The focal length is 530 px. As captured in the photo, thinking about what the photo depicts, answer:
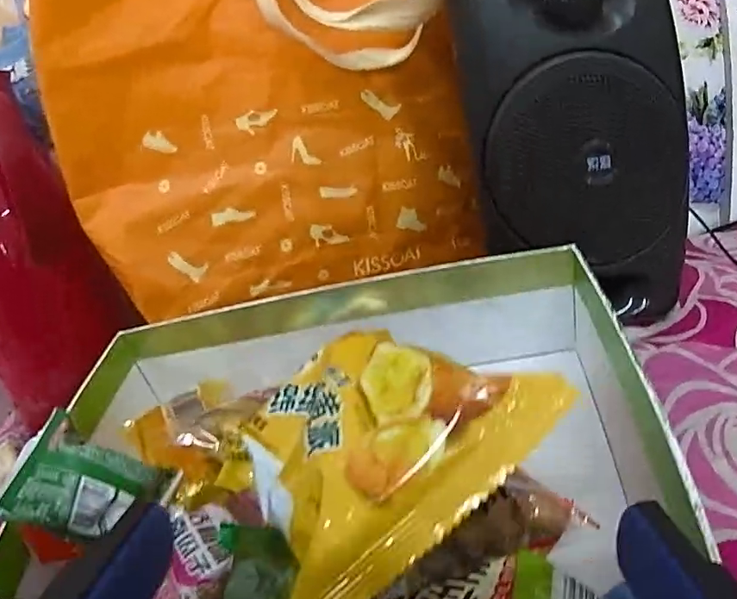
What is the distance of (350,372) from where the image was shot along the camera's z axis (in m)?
0.158

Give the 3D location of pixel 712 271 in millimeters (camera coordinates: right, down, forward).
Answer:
(245, -26, 323)

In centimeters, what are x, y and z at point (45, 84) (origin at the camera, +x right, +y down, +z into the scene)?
(-19.4, -13.4, 25.7)

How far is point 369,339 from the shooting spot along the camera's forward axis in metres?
0.169

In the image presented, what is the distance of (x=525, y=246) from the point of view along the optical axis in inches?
10.68

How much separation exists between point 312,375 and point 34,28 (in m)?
0.265

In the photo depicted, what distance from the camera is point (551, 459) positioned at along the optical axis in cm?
23.1

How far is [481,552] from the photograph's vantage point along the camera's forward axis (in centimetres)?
16.4

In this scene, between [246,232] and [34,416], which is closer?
[246,232]

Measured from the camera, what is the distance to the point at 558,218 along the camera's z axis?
0.260m

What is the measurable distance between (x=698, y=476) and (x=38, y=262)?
1.383 feet

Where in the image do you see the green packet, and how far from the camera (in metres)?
[71,482], 0.181 metres

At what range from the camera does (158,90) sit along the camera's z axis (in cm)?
29.5

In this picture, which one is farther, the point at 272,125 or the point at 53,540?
the point at 272,125

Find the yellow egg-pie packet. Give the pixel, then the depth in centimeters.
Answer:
(382, 452), 12.4 centimeters

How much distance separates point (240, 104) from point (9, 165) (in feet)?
0.512

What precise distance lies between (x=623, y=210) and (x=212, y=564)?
25.1 centimetres

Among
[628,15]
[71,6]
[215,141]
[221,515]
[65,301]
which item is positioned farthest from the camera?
[65,301]

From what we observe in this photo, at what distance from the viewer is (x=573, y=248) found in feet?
0.832
